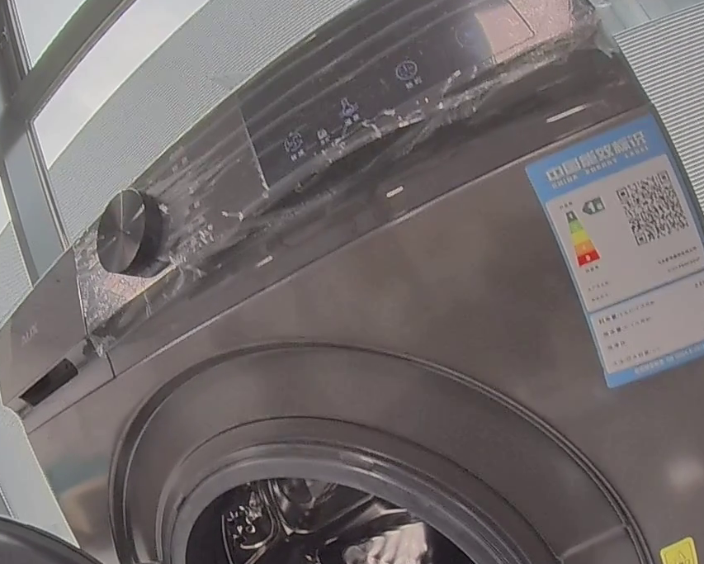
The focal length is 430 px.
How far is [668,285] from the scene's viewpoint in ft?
0.590

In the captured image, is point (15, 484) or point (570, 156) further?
point (15, 484)

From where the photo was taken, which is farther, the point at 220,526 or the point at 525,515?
the point at 220,526

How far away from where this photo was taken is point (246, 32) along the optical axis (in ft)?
3.747

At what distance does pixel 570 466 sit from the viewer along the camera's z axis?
0.198 meters

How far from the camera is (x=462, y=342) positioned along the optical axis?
215 mm

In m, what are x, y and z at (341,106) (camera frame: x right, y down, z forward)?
(-0.004, -0.093, 0.227)

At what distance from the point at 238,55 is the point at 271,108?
1.090 m

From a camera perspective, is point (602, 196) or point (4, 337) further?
point (4, 337)

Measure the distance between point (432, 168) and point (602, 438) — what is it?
157 millimetres

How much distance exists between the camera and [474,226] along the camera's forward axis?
0.688ft

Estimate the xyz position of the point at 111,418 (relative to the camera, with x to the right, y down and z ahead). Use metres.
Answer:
(-0.203, 0.109, 0.312)

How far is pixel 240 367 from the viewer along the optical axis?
26.5cm

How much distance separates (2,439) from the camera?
59.95 inches

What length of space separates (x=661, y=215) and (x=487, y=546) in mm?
195

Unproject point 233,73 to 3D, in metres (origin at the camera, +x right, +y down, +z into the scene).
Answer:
(-0.313, -0.598, 1.156)

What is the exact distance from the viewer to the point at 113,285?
0.957 ft

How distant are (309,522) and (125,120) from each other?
4.324 feet

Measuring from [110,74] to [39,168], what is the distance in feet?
1.533

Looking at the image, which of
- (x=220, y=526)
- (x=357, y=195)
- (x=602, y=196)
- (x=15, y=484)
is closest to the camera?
(x=602, y=196)

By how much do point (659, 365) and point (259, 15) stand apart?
1.295m

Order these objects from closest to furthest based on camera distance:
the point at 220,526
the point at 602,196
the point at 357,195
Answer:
1. the point at 602,196
2. the point at 357,195
3. the point at 220,526

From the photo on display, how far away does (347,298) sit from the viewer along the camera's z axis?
234 mm
